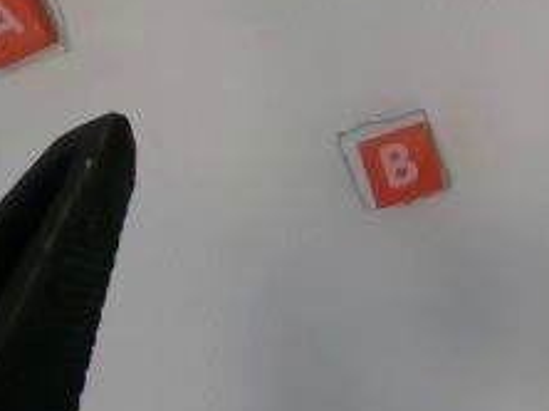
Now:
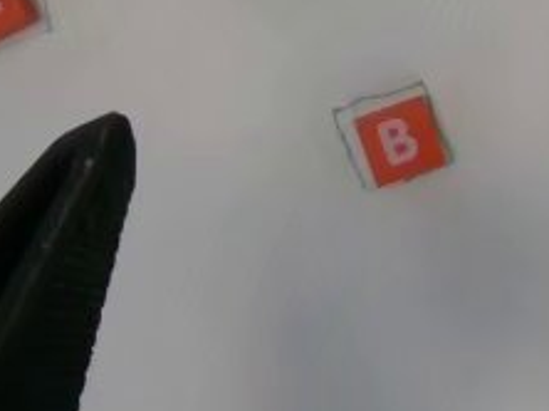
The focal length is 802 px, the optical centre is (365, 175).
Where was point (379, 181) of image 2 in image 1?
[379, 203]
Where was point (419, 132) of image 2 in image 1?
[419, 157]
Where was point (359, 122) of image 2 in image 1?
[362, 146]
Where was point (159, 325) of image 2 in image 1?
[162, 338]
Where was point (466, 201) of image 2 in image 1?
[461, 224]
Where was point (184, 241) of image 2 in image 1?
[189, 257]
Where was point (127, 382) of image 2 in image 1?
[129, 393]
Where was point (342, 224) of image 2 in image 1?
[342, 243]
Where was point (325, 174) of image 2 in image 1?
[327, 195]
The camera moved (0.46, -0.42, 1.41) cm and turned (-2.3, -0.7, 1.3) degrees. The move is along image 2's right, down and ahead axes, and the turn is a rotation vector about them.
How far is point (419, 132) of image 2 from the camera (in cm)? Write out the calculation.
Same point in image 1: (419, 157)
Lens distortion: small
Corrected for the turn = (419, 157) rotated by (2.3, 0.7, -1.3) degrees = (428, 123)
Disparity in x = 428 - 419 = 9 px, too small to triangulate
Depth by eye ≈ 31.9 cm
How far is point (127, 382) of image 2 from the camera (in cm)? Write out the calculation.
Same point in image 1: (129, 393)
Lens distortion: small
Corrected for the turn = (129, 393) rotated by (2.3, 0.7, -1.3) degrees = (147, 363)
Disparity in x = 147 - 127 = 20 px
Pixels from centre = 147 - 365 = -218 px
Depth = (focal length × move right - pixels from centre × move ahead) / disparity = (802 × 0.46 - (-218) × 1.41) / 20 = (368.92 - (-307.38)) / 20 = 676.3 / 20 = 33.8 cm
